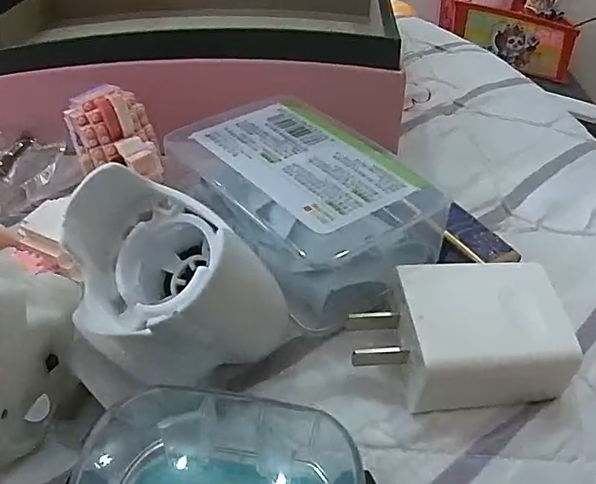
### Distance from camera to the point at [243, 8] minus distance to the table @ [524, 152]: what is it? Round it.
~16 centimetres

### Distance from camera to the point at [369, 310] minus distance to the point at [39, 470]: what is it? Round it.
~5 centimetres

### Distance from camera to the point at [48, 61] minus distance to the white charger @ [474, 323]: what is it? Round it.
~7 centimetres

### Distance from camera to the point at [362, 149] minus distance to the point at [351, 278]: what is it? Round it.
~3 centimetres

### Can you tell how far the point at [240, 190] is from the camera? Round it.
~16 centimetres

